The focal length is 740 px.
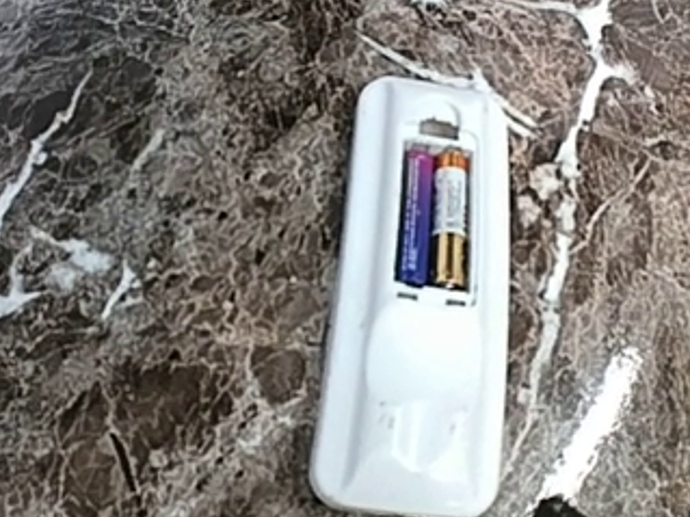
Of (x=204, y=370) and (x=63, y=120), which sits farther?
(x=63, y=120)

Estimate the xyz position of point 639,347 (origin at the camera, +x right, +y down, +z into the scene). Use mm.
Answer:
(93, 29, 223)

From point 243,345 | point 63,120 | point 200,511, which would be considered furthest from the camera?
point 63,120

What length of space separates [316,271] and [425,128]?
0.053 m

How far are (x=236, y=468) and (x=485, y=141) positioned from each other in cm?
11.9

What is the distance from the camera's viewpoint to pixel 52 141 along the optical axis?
223 mm

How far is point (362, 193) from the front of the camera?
21.3 centimetres

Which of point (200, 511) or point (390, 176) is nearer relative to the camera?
point (200, 511)

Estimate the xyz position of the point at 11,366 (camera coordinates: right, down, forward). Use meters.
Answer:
(-0.092, 0.032, 0.193)

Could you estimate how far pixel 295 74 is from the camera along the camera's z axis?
0.811ft

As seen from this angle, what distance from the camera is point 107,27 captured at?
24.5 cm

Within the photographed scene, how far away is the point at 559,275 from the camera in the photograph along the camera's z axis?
0.754 ft

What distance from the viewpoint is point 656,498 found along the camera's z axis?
8.06 inches

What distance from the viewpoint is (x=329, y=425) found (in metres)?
0.186

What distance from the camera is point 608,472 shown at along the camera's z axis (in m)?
0.206

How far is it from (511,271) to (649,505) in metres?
0.084

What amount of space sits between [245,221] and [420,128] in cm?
6.0

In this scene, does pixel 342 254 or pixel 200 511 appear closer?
pixel 200 511

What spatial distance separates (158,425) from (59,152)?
0.307 ft

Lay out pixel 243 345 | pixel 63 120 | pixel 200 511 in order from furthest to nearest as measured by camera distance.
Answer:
pixel 63 120
pixel 243 345
pixel 200 511

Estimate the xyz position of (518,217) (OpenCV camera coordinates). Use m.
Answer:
(0.056, -0.012, 0.236)

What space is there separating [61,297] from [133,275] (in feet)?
0.072

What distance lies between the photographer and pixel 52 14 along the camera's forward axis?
0.802 ft
